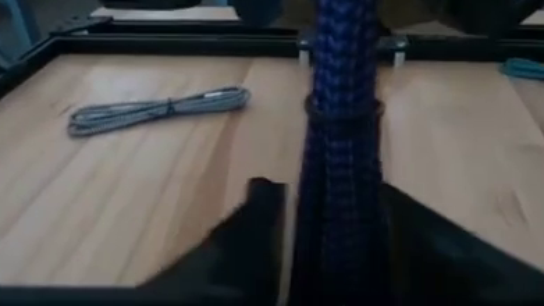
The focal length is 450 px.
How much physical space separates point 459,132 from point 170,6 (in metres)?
0.297

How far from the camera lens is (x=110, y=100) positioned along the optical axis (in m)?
0.456

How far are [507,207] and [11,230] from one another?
1.102ft

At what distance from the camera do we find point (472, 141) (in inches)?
14.46

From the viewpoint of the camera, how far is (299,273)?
9.6cm

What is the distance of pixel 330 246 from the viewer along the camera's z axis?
0.302 ft

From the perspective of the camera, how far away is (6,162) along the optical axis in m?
0.377

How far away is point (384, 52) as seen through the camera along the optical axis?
486 millimetres

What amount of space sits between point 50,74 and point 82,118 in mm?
140

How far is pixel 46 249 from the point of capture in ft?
0.973

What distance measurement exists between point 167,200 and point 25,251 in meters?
0.092

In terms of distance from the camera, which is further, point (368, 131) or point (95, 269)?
point (95, 269)

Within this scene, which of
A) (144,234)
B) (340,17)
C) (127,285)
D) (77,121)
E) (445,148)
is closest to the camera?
(340,17)

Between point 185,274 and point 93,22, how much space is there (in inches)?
23.79

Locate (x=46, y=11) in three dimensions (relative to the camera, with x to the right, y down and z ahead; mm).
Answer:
(-1445, -909, 2901)

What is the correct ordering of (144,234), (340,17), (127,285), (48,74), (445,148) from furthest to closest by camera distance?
(48,74)
(445,148)
(144,234)
(127,285)
(340,17)

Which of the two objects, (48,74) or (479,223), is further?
(48,74)

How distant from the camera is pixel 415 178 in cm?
33.2

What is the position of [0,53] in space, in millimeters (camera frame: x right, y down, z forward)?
(-299, -110, 504)

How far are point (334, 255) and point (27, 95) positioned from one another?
47.2cm

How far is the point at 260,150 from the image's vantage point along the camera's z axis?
37.3cm

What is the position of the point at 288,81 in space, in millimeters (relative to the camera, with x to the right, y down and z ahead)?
(18, -75, 468)

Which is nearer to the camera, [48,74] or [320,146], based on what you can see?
[320,146]
